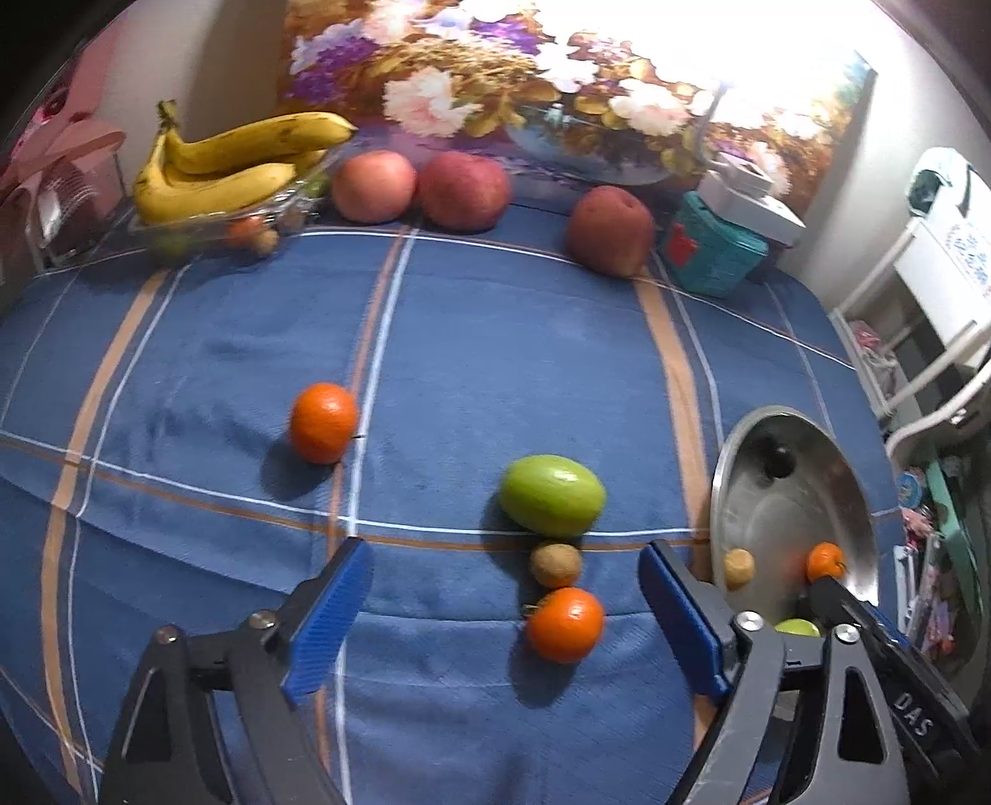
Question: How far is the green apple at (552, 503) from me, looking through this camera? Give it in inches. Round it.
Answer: Estimated at 7 inches.

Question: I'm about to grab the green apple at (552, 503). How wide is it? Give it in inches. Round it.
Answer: I'd estimate 2 inches.

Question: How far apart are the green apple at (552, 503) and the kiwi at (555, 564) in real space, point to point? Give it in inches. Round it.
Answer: 1 inch or so.

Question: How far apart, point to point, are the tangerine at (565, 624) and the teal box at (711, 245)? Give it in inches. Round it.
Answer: Around 13 inches.

